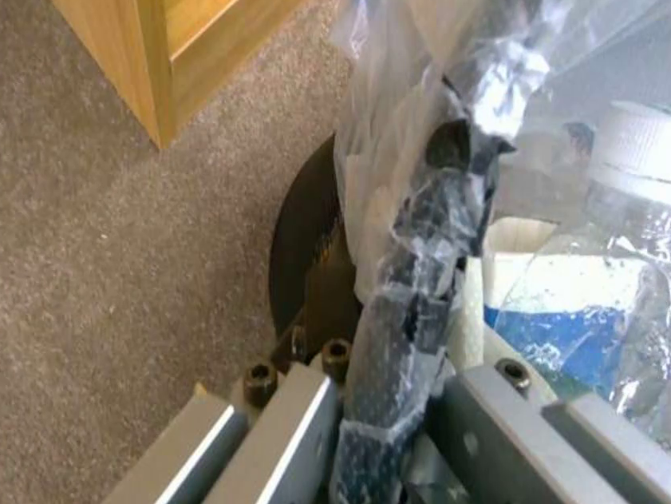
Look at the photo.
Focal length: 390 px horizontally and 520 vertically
Q1. What's the distance to the spot at [26, 136] from the camera position?
A1. 29 cm.

Q2. The spot at [235, 353]: less than 20 cm from camera? True or false?
A2. False.

Q3. Need the closer of the spot at [116, 158] and the spot at [400, 383] to the camera.
A3. The spot at [400, 383].

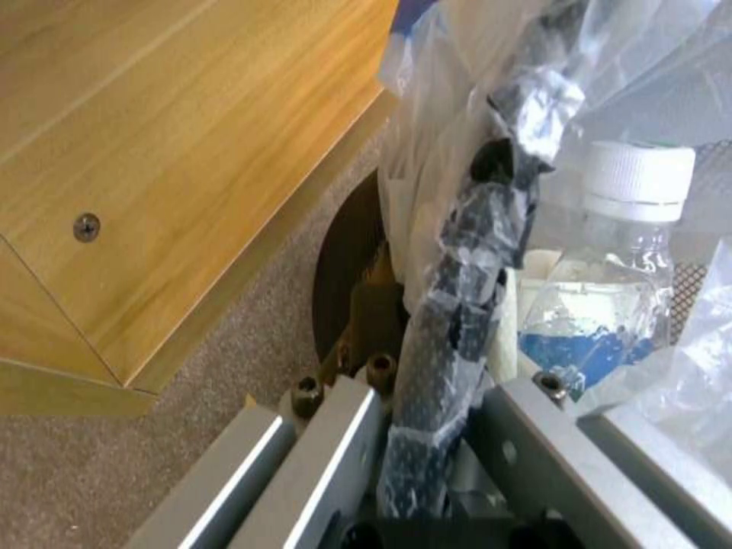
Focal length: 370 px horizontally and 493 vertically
Q4. What's the distance to the spot at [210, 130] from the camera position?
A4. 27 cm.

Q5. The spot at [305, 163]: less than 14 cm from camera? True or false?
A5. False.

Q6. Need the closer of the spot at [322, 29] and the spot at [248, 229] to the camera.
A6. The spot at [248, 229].

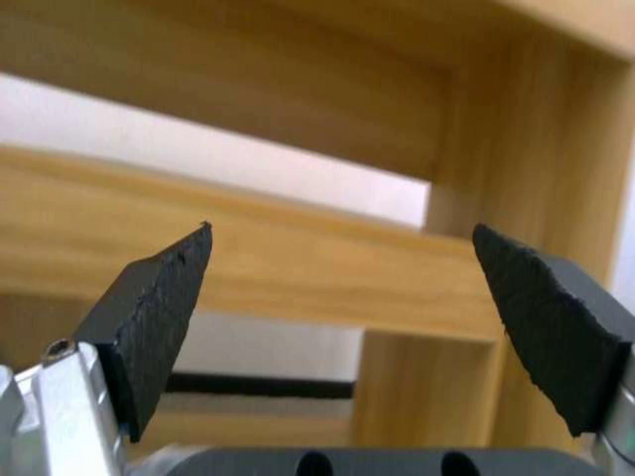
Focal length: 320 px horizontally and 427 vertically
Q7. What's the distance to the spot at [532, 426] from the camera position?
A7. 48 cm.

Q8. The spot at [305, 276]: less than 50 cm from camera? True or false?
A8. True.

Q9. Need the closer of the spot at [353, 299] and the spot at [454, 213] to the camera.
A9. The spot at [353, 299].

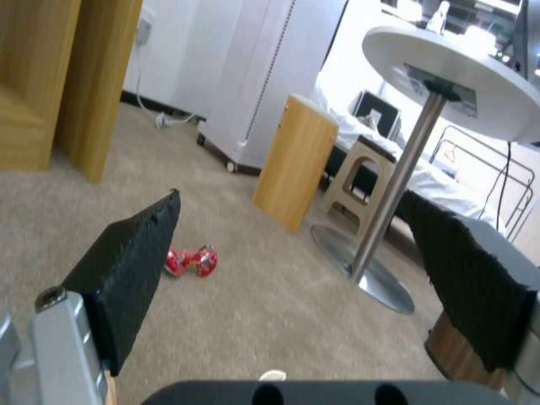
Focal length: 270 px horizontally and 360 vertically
Q10. What's the distance to the spot at [322, 98] from the camera position?
A10. 250 cm.

Q11. The spot at [388, 169]: less than 100 cm from camera? True or false?
A11. False.

Q12. Need the closer of the spot at [20, 45] and the spot at [287, 187] to the camera.
A12. The spot at [20, 45].

